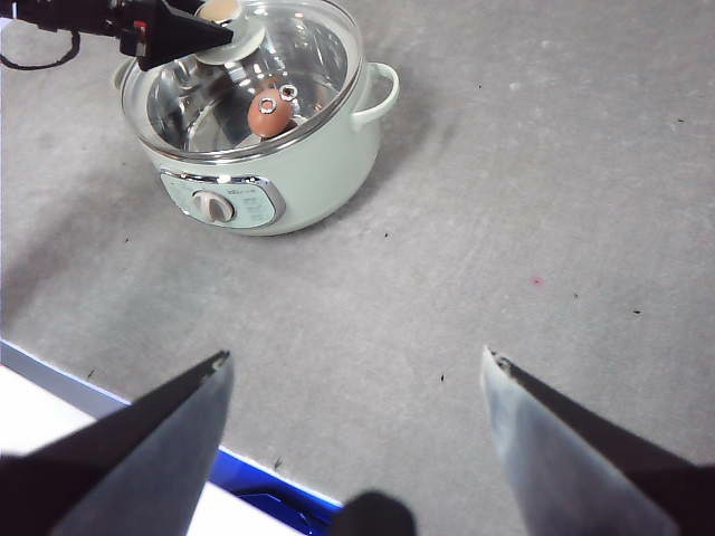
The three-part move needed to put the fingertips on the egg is 10.3 cm left, 2.9 cm up and 43.0 cm forward.
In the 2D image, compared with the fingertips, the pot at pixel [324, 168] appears higher.
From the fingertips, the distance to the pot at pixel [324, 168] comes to 35.9 cm.
